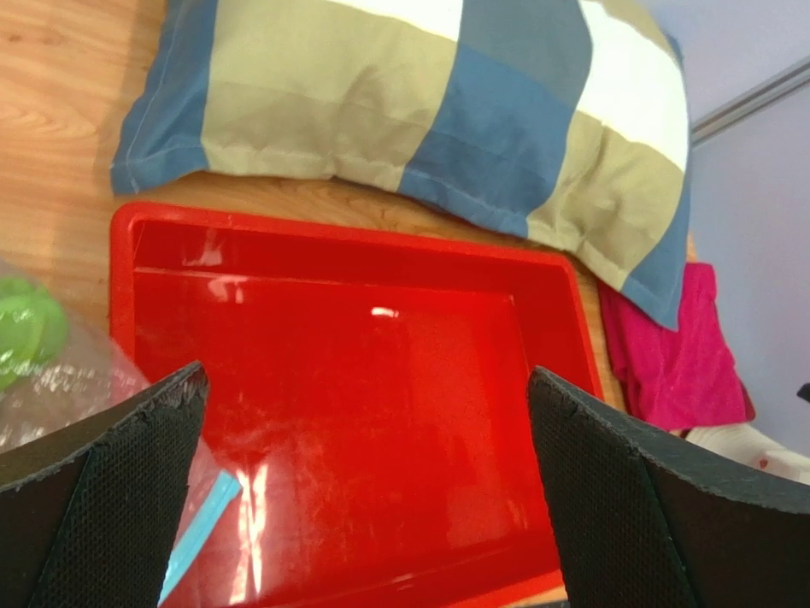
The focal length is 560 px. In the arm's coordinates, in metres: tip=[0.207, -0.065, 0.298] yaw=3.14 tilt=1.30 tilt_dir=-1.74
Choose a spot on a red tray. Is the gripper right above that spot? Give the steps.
Red tray: pixel (366, 335)
Spot straight below the gripper: (158, 465)
Offset right in the picture ≈ 0.165 m
Offset up in the picture ≈ 0.124 m
Picture right, in the arm's axes = (cos(yaw), sin(yaw)) = (cos(3.14), sin(3.14)) = (-1.000, 0.002)
Picture up, in the arm's axes = (-sin(yaw), cos(yaw)) = (-0.002, -1.000)
Move = offset right * picture right + offset up * picture up = 0.165 * (-1.000, 0.002) + 0.124 * (-0.002, -1.000) = (-0.165, -0.124) m
Goal = tip + move = (0.207, -0.065) + (-0.165, -0.124) = (0.042, -0.189) m
Length of the move = sqrt((-0.165)^2 + (-0.124)^2) = 0.206 m
Lined up (within 0.02 m)? 0.206 >= 0.02, so no
